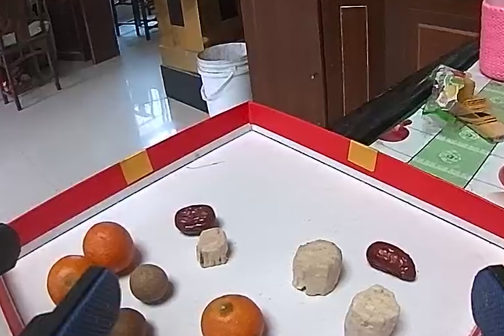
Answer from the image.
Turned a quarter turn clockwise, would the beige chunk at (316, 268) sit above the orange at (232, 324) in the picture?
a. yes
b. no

b

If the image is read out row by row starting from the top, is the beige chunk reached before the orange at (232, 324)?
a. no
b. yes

b

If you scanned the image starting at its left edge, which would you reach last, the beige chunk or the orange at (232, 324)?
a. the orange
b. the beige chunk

b

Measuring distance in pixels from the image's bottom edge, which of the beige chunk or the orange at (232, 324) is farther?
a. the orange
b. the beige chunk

b

